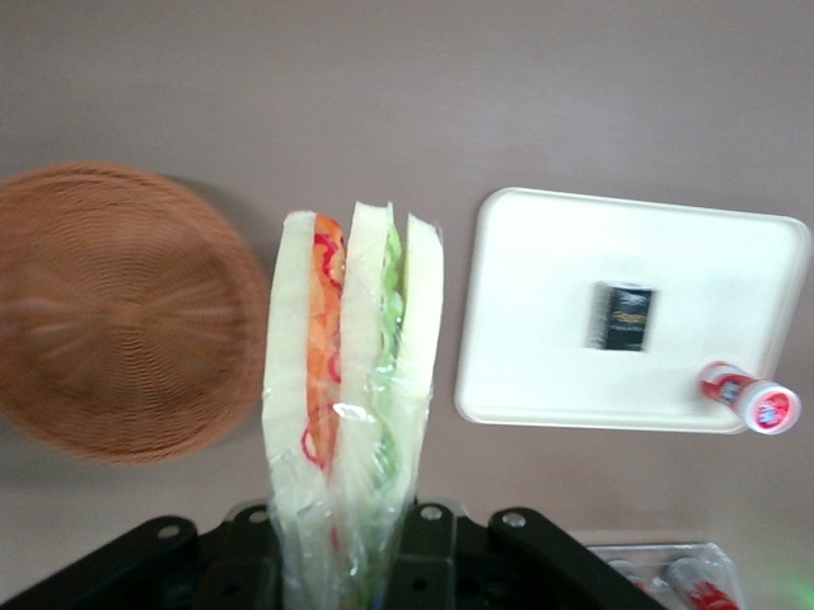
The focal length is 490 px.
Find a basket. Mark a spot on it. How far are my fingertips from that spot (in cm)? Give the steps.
Where the fingertips would meet: pixel (373, 469), depth ≈ 16.3 cm
Basket: pixel (122, 310), depth ≈ 49.7 cm
Forward = object depth - fingertip depth = 49.7 - 16.3 = 33.4 cm
Right of the fingertips ≈ -27.9 cm
Down from the fingertips ≈ -5.3 cm
Straight-line distance = √(forward² + right² + down²) = √(33.4² + (-27.9)² + (-5.3)²) = 43.8 cm
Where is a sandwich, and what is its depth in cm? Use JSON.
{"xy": [350, 420], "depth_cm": 11.5}
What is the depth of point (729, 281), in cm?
56.1
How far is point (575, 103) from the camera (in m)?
0.501
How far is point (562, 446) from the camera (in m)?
0.596
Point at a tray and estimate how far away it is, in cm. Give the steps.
Position in the image: (546, 367)
Edge pixels: (625, 429), (640, 202)
Apparent size = √((640 - 625)² + (429 - 202)²) = 227 px
Real size ≈ 26.9 cm
Distance = focal length · real size / apparent size = 490 · 26.9 / 227 = 58.1 cm
